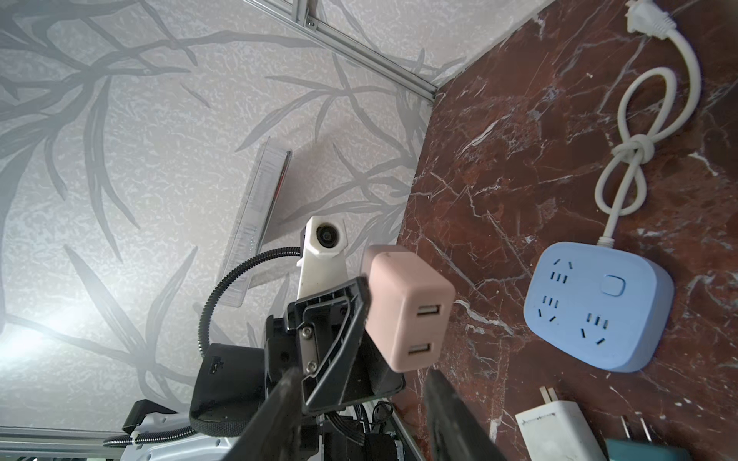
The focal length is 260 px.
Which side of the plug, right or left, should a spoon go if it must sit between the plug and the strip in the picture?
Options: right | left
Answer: right
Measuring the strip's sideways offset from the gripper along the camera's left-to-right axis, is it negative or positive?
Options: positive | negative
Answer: positive
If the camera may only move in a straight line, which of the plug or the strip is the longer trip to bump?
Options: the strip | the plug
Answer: the strip
